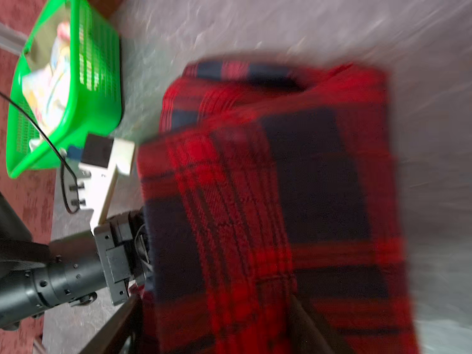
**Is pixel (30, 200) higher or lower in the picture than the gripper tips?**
higher

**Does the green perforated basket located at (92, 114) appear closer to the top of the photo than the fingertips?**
yes

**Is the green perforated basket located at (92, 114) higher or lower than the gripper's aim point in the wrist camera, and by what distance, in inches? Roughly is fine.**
up by 1

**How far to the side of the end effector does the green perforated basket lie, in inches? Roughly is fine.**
left by 7

